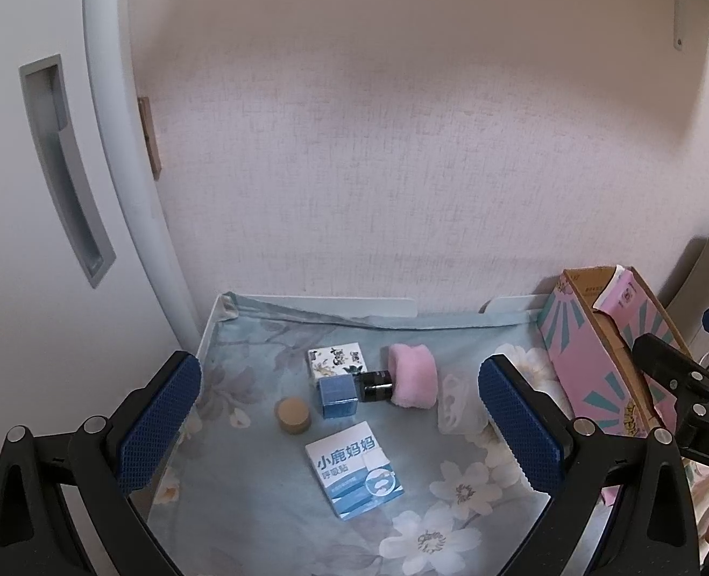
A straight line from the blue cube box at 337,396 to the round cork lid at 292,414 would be 5.3 cm long.
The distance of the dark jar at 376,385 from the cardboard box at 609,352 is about 28.2 cm.
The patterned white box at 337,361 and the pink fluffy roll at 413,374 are 9.3 cm apart.
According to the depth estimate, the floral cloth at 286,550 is 24.6 cm from the camera.
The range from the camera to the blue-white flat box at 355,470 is 30.4 cm.
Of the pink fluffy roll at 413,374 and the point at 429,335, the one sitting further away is the point at 429,335.
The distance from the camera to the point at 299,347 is 42.8 cm.
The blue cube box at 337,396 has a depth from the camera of 34.5 cm.
